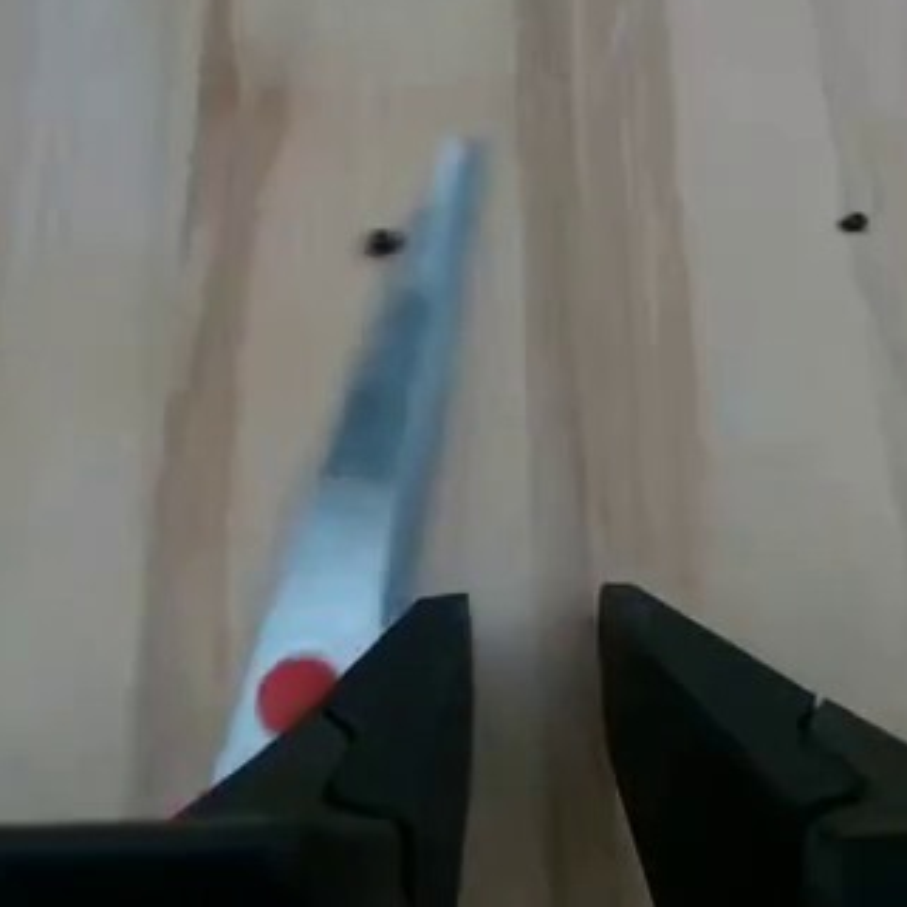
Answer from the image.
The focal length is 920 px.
> distance from fingertips to the blade @ column 394, row 394?
[a] 1 cm [b] 4 cm [c] 2 cm
b
